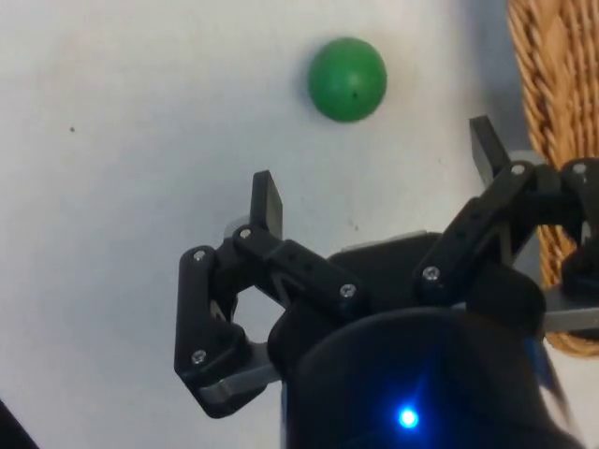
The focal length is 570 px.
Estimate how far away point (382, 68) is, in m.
0.301
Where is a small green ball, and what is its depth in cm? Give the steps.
Position in the image: (348, 79)
Edges: (347, 37), (347, 122)
Apparent size = 122 - 37 = 85 px
Real size ≈ 4.3 cm
Depth = focal length * real size / apparent size = 570 * 4.3 / 85 = 28.8 cm
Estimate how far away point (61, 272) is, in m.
0.417
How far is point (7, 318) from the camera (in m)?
0.445
